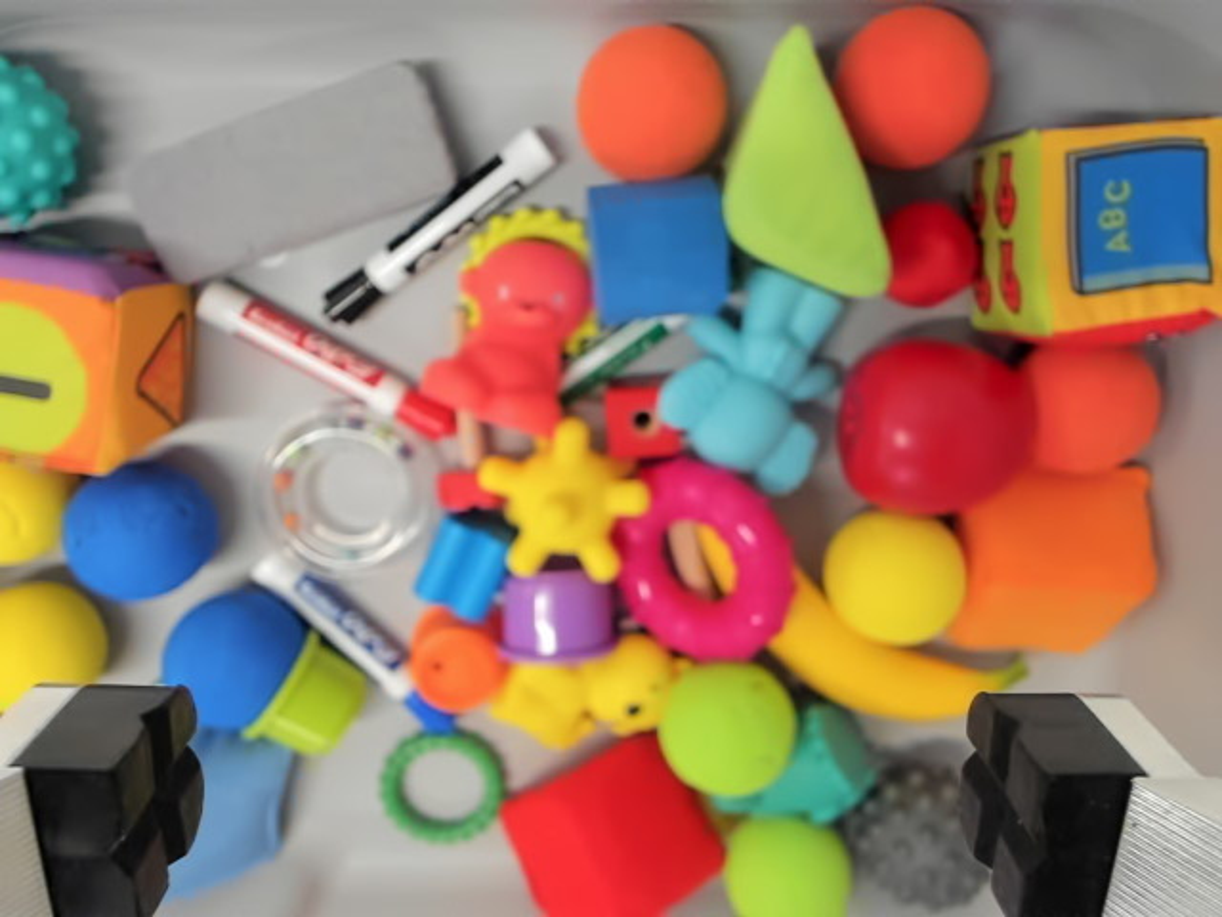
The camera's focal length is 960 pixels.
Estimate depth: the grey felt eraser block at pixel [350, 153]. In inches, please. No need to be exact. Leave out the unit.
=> 15
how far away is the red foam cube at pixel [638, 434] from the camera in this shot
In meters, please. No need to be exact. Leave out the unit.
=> 0.42
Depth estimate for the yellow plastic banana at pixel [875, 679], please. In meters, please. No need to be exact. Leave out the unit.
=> 0.45
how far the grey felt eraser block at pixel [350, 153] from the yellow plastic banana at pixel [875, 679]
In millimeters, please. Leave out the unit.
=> 327
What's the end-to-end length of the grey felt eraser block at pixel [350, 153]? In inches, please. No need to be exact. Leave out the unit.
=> 5
